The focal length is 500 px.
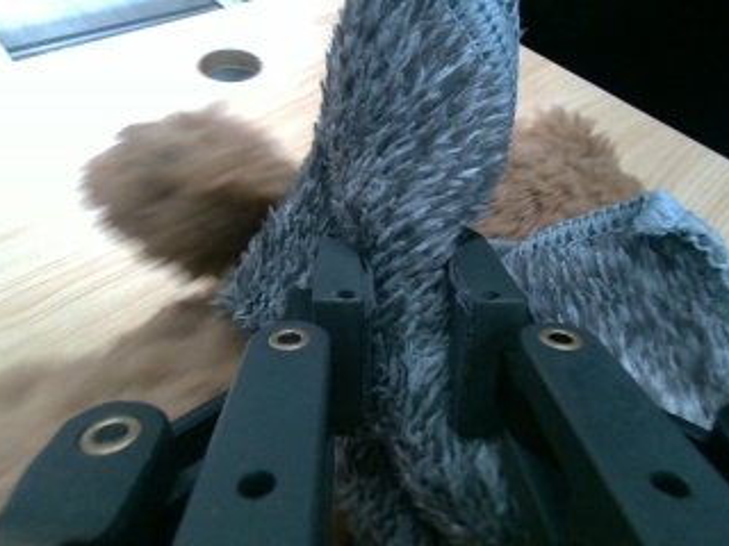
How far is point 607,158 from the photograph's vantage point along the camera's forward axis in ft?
1.193

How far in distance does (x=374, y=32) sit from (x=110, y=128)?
297 millimetres

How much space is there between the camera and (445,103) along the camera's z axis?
0.095 meters

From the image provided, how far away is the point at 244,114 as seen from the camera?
35.6cm

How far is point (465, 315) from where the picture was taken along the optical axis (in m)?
0.084

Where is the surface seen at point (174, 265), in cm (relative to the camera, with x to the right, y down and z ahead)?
(-10.3, -0.4, 26.7)

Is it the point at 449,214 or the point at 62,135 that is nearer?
the point at 449,214

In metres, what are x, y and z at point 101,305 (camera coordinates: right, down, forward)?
(-0.132, 0.017, 0.247)

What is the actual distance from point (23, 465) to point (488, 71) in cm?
22.4

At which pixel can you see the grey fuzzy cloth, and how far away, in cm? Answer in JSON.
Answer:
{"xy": [420, 146], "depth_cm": 9.7}

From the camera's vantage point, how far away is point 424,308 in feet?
0.314

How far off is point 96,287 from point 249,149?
0.136m

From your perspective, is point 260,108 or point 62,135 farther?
point 260,108

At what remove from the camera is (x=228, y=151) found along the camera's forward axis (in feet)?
1.081

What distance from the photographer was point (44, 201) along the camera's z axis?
0.938ft

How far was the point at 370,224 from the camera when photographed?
3.92 inches

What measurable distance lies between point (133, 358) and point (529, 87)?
14.66 inches
